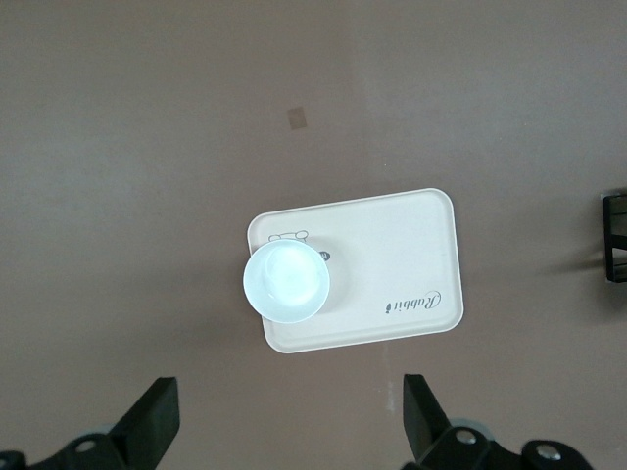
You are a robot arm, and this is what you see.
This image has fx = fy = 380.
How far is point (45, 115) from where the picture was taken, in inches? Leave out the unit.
21.8
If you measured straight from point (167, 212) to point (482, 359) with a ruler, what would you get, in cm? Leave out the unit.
53.7
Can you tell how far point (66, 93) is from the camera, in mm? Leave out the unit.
550
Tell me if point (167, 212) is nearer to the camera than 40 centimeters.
No.
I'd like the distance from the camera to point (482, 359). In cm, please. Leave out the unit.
59.2
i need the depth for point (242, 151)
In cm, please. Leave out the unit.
55.7
